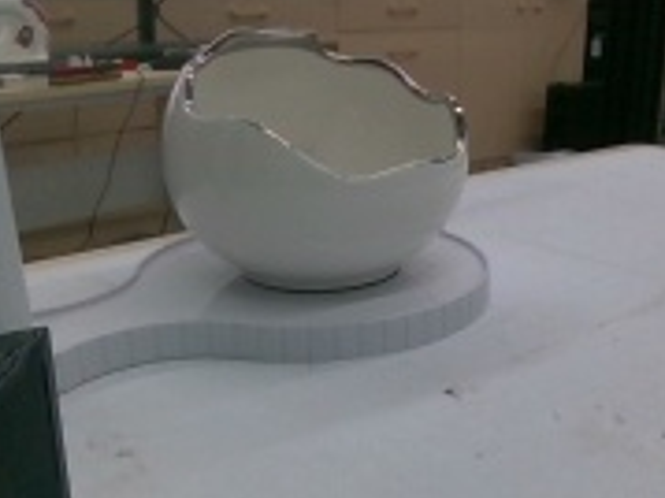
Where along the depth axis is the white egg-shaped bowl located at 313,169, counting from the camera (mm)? 309 millimeters, roughly.
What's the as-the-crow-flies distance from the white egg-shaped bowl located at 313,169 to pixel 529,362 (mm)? Just about 112 millimeters.
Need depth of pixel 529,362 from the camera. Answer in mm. That's 311 millimeters.
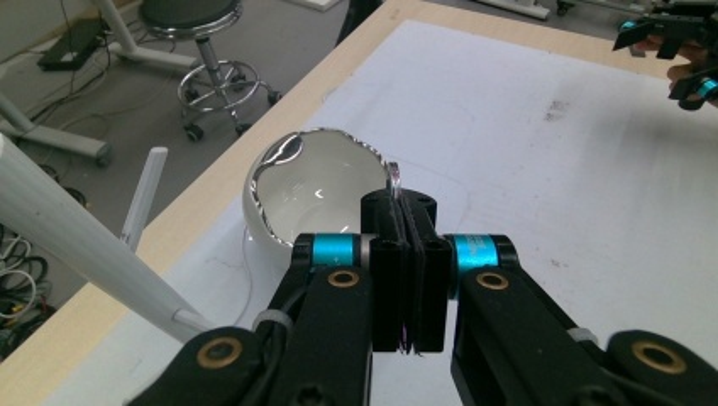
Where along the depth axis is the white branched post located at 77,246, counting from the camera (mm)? 138 millimeters, roughly.
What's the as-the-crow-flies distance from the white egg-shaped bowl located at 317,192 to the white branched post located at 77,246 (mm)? Just about 239 millimeters.
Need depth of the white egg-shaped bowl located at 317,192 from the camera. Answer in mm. That's 367 millimeters.
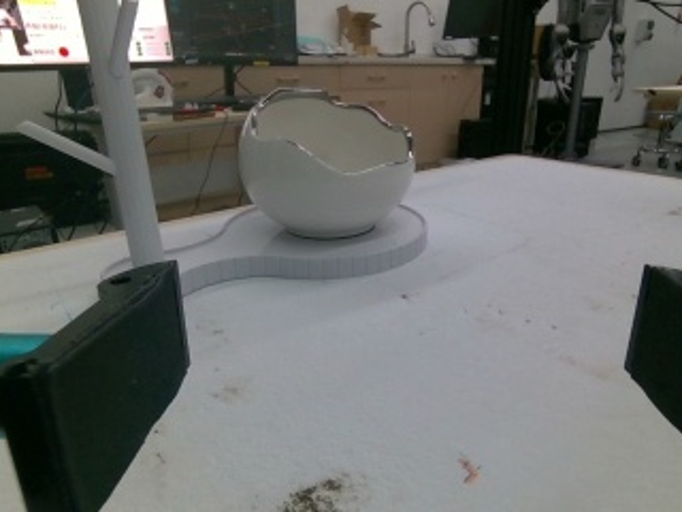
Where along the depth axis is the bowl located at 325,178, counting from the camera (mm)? 308 millimeters, roughly.
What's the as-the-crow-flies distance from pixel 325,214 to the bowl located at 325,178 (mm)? Just about 28 millimeters.
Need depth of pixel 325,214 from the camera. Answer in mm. That's 323 millimeters.
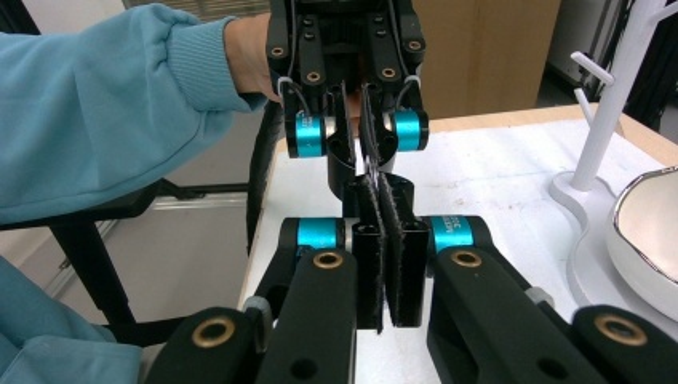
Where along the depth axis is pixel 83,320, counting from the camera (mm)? 465 millimeters, roughly.
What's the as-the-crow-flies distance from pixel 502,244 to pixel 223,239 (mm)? Just about 1318 millimeters.
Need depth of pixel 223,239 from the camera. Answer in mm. That's 1484 millimeters.
